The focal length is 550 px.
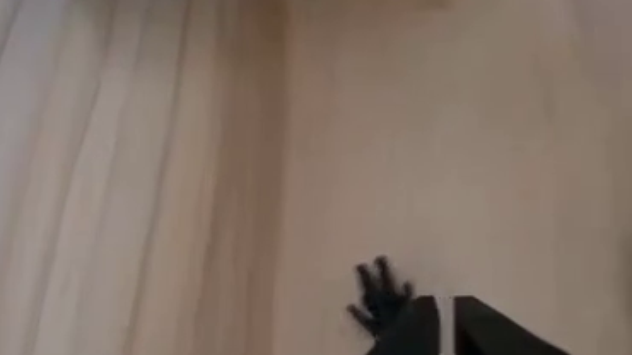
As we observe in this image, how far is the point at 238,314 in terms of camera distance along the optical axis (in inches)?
7.24

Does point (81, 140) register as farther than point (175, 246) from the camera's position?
Yes

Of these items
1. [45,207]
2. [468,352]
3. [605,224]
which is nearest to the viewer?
[468,352]

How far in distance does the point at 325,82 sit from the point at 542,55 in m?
0.08

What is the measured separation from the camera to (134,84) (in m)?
0.25

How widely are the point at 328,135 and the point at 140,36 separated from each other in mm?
110

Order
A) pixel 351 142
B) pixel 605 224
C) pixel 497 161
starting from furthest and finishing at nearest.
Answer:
1. pixel 351 142
2. pixel 497 161
3. pixel 605 224

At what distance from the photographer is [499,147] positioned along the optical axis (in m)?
0.18

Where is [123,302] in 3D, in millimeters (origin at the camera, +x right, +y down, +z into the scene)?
(-65, 44, 200)

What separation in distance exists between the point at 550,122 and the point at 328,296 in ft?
0.31

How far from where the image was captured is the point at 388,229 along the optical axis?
0.598 feet

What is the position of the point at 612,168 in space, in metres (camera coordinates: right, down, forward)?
(0.096, -0.004, 0.168)

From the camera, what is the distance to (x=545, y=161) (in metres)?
0.18

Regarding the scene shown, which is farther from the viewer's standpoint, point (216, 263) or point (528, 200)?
point (216, 263)

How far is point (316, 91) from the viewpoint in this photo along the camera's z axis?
221mm

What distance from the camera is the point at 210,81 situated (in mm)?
240

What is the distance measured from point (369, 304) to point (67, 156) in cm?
14.5

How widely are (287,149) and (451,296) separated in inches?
3.29

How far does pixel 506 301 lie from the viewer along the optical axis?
15.8 centimetres

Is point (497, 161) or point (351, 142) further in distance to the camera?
point (351, 142)

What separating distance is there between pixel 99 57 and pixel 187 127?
0.216 feet

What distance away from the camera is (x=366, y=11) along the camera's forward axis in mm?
234

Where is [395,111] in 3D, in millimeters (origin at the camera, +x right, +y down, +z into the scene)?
(30, -24, 204)
